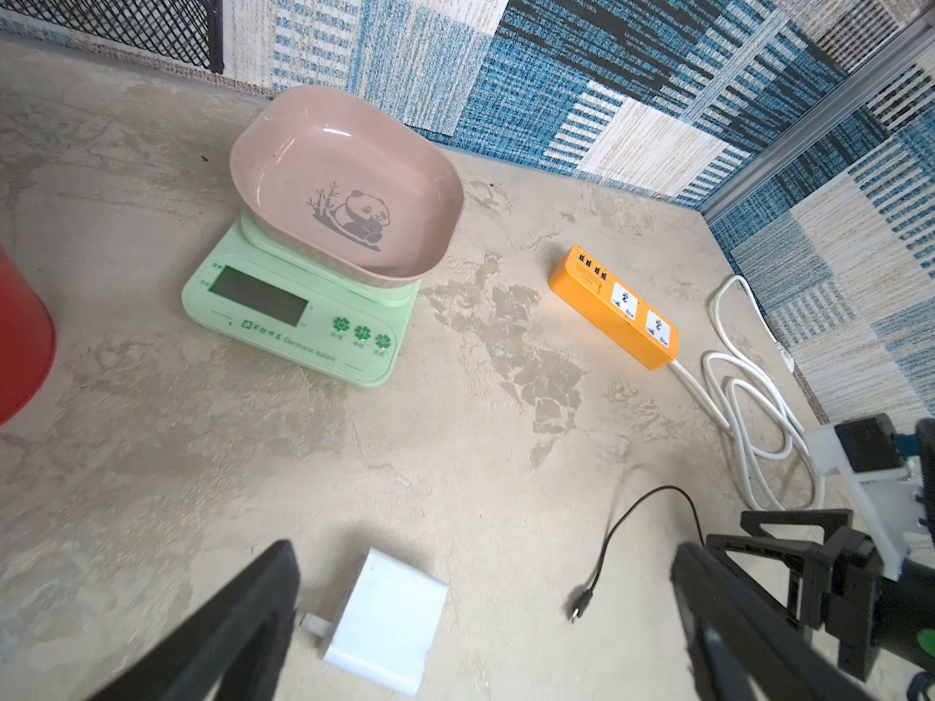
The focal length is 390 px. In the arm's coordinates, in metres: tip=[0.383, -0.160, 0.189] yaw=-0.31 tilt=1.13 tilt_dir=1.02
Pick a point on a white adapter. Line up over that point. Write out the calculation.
White adapter: at (385, 620)
Where the gripper would land: (362, 596)
Gap right in the image ≈ 0.013 m
Gap up in the image ≈ -0.009 m
Image right, in the arm's axes = (cos(yaw), sin(yaw)) = (cos(-0.31), sin(-0.31)) = (0.952, -0.305)
Image up, in the arm's axes = (-sin(yaw), cos(yaw)) = (0.305, 0.952)
Move = gap right × image right + gap up × image up = 0.013 × (0.952, -0.305) + (-0.009) × (0.305, 0.952) = (0.010, -0.013) m
Target = tip + move = (0.383, -0.160) + (0.010, -0.013) = (0.393, -0.173) m
Distance to move = √(0.010² + (-0.013)²) = 0.016 m
Lined up already (within 0.02 m)? 0.016 < 0.02, so yes
